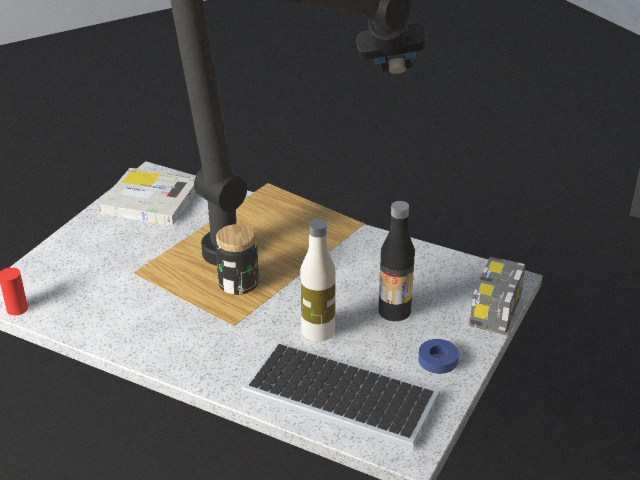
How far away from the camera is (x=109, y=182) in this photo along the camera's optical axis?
3.36 meters

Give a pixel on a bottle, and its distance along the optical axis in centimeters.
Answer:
[397, 267], 170.1 centimeters

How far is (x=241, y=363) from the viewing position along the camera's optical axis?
1.68 metres

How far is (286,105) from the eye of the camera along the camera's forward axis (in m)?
3.82

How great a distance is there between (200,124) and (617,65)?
9.303ft

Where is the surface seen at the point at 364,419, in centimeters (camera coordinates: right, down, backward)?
(7.0, 28.4, -155.1)

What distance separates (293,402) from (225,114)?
2.32 metres

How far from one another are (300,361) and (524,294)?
1.518 feet

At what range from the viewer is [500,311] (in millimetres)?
1716

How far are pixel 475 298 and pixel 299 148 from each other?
6.265 feet

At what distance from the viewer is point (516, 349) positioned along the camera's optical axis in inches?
104.88

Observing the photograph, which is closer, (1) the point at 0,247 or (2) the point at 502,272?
(2) the point at 502,272

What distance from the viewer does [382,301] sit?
5.779 feet

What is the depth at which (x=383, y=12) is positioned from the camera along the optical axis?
5.774 ft

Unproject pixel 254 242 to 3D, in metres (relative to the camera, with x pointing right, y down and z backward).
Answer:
(-0.120, 0.005, -1.794)

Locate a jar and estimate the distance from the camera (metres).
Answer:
[237, 259], 1.779 metres

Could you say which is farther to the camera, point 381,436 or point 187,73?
point 187,73

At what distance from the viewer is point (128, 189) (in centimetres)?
209.0

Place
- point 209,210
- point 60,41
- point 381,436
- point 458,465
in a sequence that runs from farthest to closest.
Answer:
1. point 60,41
2. point 458,465
3. point 209,210
4. point 381,436
